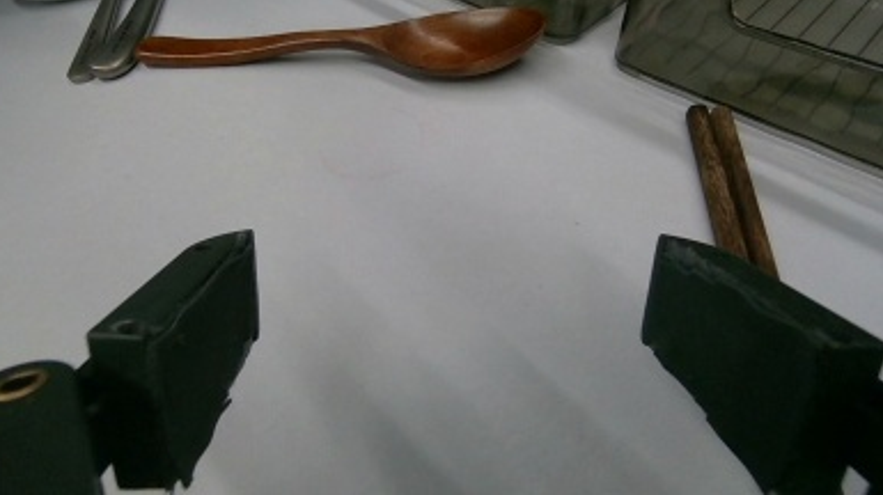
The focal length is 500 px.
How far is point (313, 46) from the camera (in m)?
0.21
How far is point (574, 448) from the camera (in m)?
0.11
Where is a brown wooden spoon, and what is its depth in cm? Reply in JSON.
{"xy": [466, 42], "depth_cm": 19.3}
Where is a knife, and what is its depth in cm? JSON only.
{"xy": [113, 63], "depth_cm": 22.4}
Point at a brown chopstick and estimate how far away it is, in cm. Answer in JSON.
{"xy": [739, 237], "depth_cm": 13.9}
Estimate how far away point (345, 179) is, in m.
0.17
